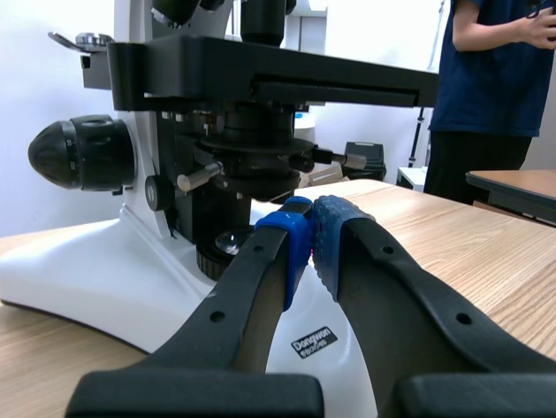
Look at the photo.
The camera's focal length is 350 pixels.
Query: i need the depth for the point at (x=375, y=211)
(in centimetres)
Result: I'd estimate 56.2 cm.
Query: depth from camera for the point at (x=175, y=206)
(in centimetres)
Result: Estimated at 23.9 cm.
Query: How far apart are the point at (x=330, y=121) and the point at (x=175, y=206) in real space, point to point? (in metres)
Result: Roughly 1.989 m.
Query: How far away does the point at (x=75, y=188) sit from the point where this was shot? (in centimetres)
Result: The camera is 24.3 cm from the point at (x=75, y=188).
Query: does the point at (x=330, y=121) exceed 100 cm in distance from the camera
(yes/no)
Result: Yes.
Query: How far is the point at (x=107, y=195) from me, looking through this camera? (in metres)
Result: Depth: 1.332 m.
